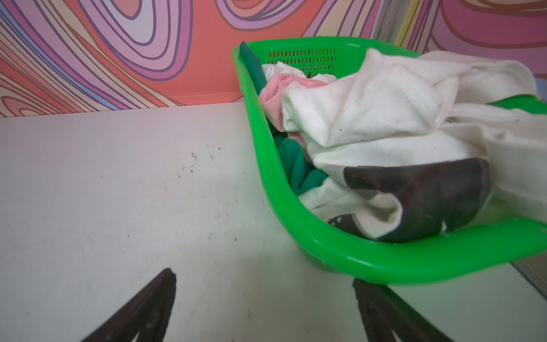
Estimate the camera's range to the surface at (185,151). Round it.
Around 11 inches.
Locate a green basket and estimate the distance from the camera (inches). (Use 'can't see it' if it's out of view.)
(325,246), 3 inches
Figure out whether the surface at (265,224) or the surface at (453,112) is nearer the camera.
The surface at (453,112).
